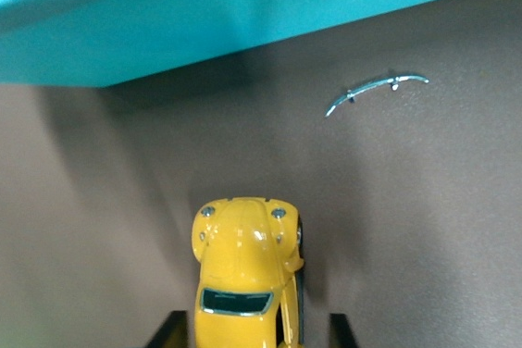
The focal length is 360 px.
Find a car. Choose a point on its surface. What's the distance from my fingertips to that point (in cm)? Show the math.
Where the fingertips would meet: at (258, 342), depth ≈ 16.4 cm
Car: at (245, 296), depth ≈ 14.8 cm
Ahead = object depth - fingertip depth = 14.8 - 16.4 = -1.6 cm
Right of the fingertips ≈ -0.4 cm
Down from the fingertips ≈ -2.5 cm
Straight-line distance = √(ahead² + right² + down²) = √((-1.6)² + (-0.4)² + (-2.5)²) = 3.0 cm
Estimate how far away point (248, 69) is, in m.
0.154
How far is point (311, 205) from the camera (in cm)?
16.3
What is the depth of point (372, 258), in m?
0.162
